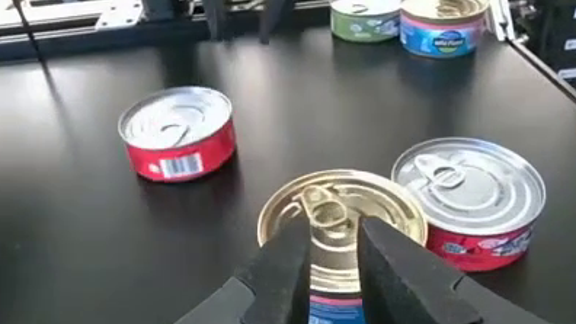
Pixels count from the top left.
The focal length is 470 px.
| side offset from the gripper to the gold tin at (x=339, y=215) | right 1.2 cm |
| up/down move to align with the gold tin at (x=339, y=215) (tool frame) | down 5.7 cm |
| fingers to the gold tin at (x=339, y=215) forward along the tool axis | 12.6 cm |
